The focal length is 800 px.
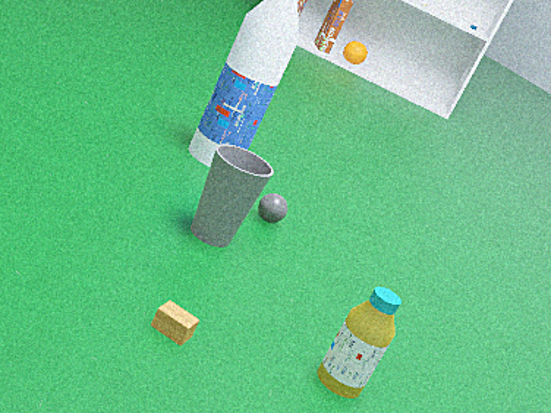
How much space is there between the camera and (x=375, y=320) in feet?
2.674

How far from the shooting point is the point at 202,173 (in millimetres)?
1210

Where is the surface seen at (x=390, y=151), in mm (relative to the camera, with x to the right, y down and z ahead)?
(256, -123, 1787)

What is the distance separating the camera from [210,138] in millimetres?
1231

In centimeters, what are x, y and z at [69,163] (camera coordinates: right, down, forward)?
(-27.1, -5.7, 104.5)

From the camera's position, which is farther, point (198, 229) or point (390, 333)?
point (198, 229)

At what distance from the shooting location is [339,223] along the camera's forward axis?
1.271 meters

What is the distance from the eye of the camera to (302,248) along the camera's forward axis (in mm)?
1127

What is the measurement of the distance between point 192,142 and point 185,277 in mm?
390

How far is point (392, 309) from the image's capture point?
0.815 metres

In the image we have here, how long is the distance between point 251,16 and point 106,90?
31.8cm

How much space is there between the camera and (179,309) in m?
0.809

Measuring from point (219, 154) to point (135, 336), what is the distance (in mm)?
281

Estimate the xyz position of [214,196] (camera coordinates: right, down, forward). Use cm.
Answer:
(-7.5, -1.2, 98.6)

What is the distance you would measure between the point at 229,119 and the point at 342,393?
0.515m

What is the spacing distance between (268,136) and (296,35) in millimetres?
343

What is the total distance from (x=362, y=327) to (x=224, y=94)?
51.6 centimetres

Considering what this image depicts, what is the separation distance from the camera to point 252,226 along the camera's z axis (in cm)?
112.0

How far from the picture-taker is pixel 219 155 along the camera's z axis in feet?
3.194
